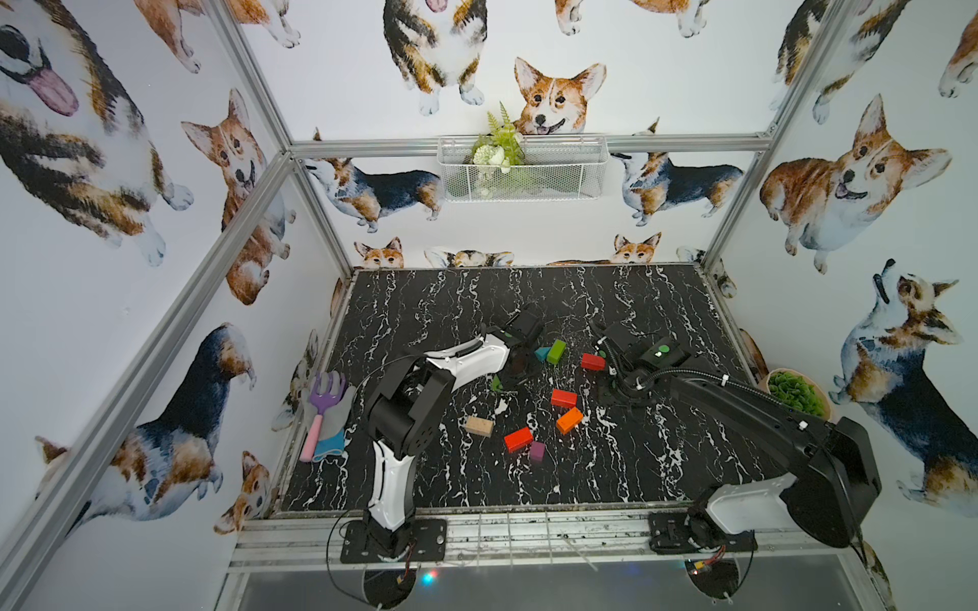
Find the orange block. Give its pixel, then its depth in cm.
(570, 420), 88.8 cm
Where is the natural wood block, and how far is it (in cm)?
(481, 426), 87.7 cm
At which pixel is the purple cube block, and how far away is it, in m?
(538, 449), 0.862 m
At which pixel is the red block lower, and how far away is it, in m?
(516, 441), 0.856 m
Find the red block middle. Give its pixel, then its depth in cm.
(561, 398), 92.3 cm
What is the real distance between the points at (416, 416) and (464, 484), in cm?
39.6
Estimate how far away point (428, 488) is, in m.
0.821
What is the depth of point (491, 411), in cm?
93.0
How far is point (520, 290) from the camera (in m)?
1.189
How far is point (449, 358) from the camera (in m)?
0.568
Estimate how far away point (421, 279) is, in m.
1.227
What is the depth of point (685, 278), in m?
1.217
